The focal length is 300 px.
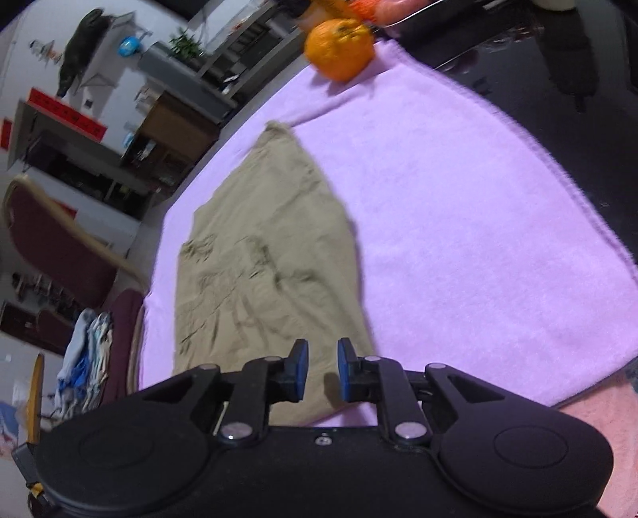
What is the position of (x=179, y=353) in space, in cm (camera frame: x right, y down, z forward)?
(-19.0, 10.0, 34.4)

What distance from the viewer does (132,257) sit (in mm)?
3047

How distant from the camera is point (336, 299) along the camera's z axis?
21.0 cm

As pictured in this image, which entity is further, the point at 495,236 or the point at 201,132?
the point at 201,132

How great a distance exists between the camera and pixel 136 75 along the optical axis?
1.689 m

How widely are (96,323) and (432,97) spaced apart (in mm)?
798

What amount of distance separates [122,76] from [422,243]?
9.400 feet

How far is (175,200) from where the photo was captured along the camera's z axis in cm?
236.2

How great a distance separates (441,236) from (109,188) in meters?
4.663

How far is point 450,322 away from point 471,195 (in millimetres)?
92

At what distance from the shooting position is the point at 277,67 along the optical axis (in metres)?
1.908

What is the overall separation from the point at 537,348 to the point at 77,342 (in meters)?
0.794

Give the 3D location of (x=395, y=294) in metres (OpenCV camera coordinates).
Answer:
(0.048, 0.012, 0.201)

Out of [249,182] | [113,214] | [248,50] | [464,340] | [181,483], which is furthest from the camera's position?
[113,214]

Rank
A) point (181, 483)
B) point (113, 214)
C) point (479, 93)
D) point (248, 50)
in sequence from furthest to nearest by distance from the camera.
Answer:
point (113, 214) > point (248, 50) > point (479, 93) > point (181, 483)

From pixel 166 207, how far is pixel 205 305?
269.1cm

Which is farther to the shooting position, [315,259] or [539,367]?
[315,259]

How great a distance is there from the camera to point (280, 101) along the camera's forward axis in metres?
0.489

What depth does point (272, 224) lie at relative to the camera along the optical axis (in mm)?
299

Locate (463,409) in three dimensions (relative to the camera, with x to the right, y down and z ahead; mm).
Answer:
(34, 32, 62)

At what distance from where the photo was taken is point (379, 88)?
304 millimetres

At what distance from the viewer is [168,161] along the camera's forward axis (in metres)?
2.201

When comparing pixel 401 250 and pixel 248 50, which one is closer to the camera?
pixel 401 250
